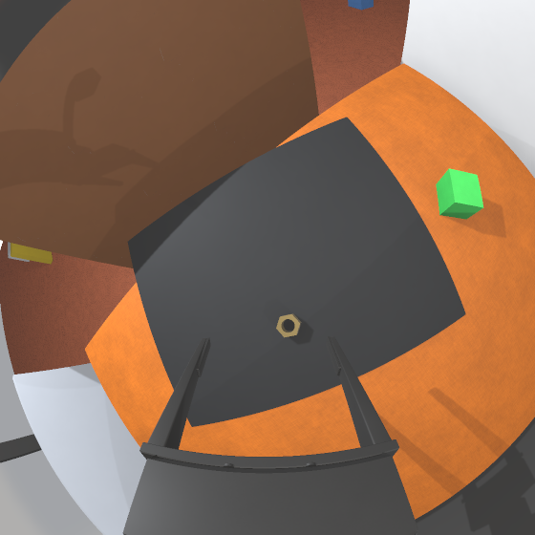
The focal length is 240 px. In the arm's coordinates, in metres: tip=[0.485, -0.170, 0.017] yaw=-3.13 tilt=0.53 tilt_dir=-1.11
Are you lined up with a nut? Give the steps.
Nut: at (286, 331)
Spot straight below the gripper: (290, 326)
Error right in the image ≈ -0.003 m
Error up in the image ≈ -0.006 m
Image right, in the arm's axes = (cos(yaw), sin(yaw)) = (cos(-3.13), sin(-3.13)) = (-1.000, -0.012)
Image up, in the arm's axes = (-sin(yaw), cos(yaw)) = (0.012, -1.000)
Move = error right * image right + error up * image up = -0.003 * (-1.000, -0.012) + (-0.006) * (0.012, -1.000) = (0.003, 0.006) m
Goal = tip + move = (0.485, -0.170) + (0.003, 0.006) = (0.488, -0.164) m
Distance to move = sqrt(0.003^2 + 0.006^2) = 0.007 m
Lined up (within 0.02 m)? 0.007 < 0.02, so yes
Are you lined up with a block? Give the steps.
Block: at (459, 194)
Spot straight below the gripper: (290, 326)
Error right in the image ≈ 0.222 m
Error up in the image ≈ 0.144 m
Image right, in the arm's axes = (cos(yaw), sin(yaw)) = (cos(-3.13), sin(-3.13)) = (-1.000, -0.012)
Image up, in the arm's axes = (-sin(yaw), cos(yaw)) = (0.012, -1.000)
Move = error right * image right + error up * image up = 0.222 * (-1.000, -0.012) + 0.144 * (0.012, -1.000) = (-0.220, -0.147) m
Goal = tip + move = (0.485, -0.170) + (-0.220, -0.147) = (0.265, -0.317) m
Distance to move = sqrt((-0.220)^2 + (-0.147)^2) = 0.265 m
Lined up (within 0.02 m)? 0.265 >= 0.02, so no
